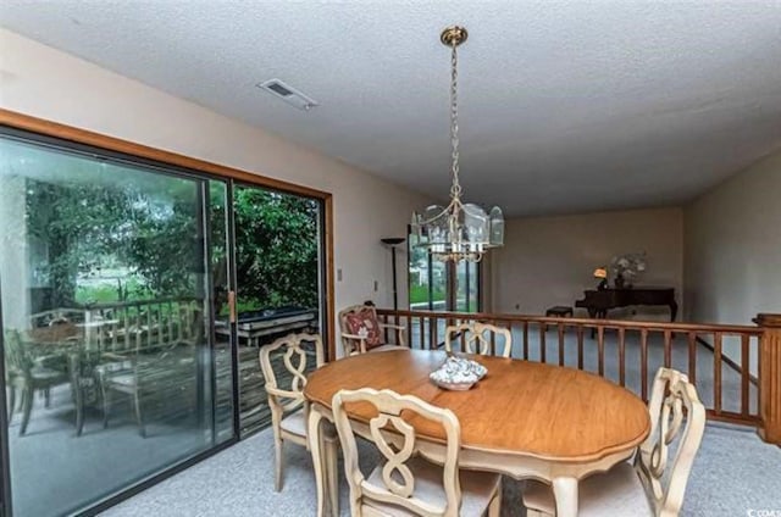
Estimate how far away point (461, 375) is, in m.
2.020
